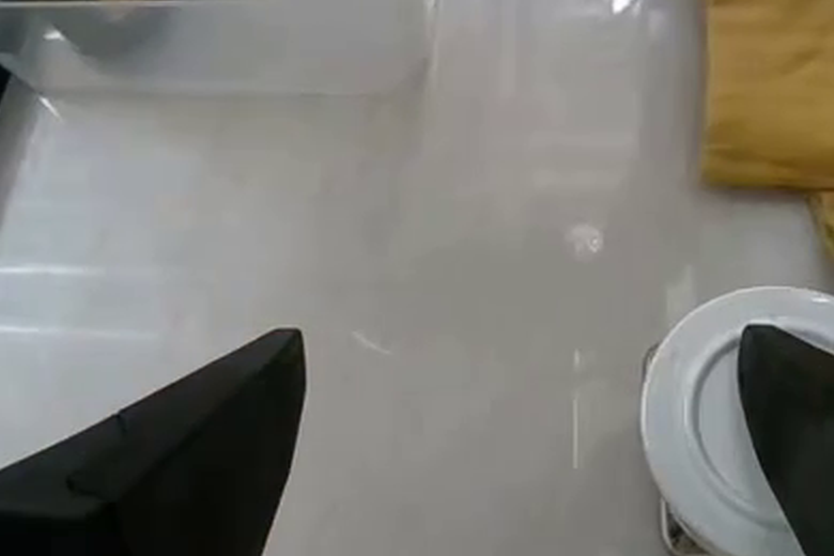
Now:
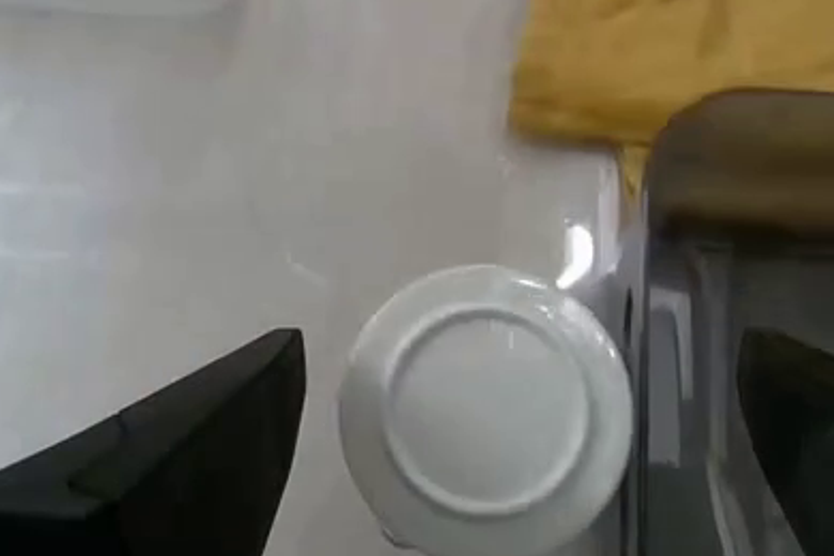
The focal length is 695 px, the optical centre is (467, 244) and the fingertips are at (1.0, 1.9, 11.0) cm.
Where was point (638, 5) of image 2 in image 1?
[820, 58]
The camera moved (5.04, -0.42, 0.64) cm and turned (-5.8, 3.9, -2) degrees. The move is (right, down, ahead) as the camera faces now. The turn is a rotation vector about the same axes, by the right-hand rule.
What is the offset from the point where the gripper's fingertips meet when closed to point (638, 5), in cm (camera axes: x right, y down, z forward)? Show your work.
Same point in image 1: (820, 58)
Lens distortion: small
Corrected for the turn = (820, 58) rotated by (5.8, -3.9, 2) degrees = (780, -1)
Shift in x = 780 - 638 = 142 px
Pixels from centre = 780 - 467 = 313 px
Depth = (focal length · move right - pixels from centre · move ahead) / shift = (695 · 5.04 - 313 · 0.64) / 142 = (3502.8 - 200.32) / 142 = 3302.48 / 142 = 23.3 cm
Right of the camera = (x - centre x) · depth / focal length = (638 - 467) · 23.3 / 695 = 5.7 cm
Down from the camera = (y - centre y) · depth / focal length = (5 - 244) · 23.3 / 695 = -8.0 cm
Offset = (right, down, depth) - fingertips = (5.7, -8.0, 23.3) - (1.0, 1.9, 11.0) = (4.7, -9.9, 12.3) cm
Between the fingers? no
